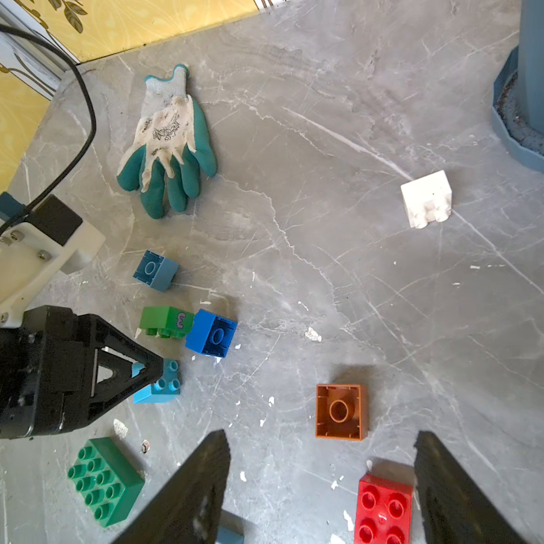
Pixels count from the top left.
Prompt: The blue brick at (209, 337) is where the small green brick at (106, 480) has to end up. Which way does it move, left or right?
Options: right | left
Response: right

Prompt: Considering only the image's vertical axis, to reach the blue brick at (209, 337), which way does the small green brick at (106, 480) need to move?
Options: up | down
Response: up

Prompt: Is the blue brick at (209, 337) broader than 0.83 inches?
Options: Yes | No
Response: Yes

